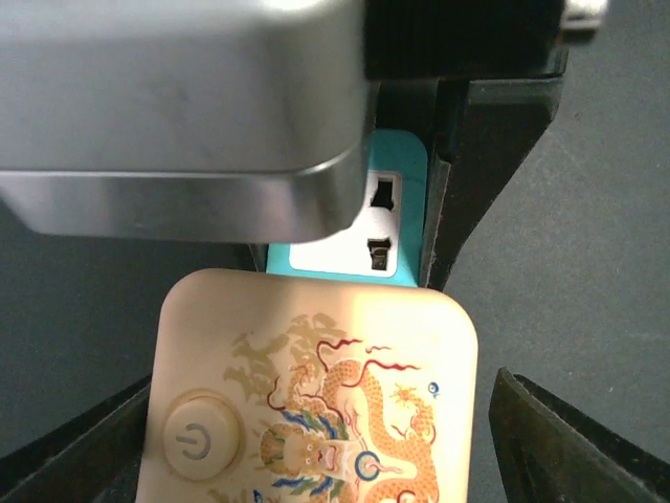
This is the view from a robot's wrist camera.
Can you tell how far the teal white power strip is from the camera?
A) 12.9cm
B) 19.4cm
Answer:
A
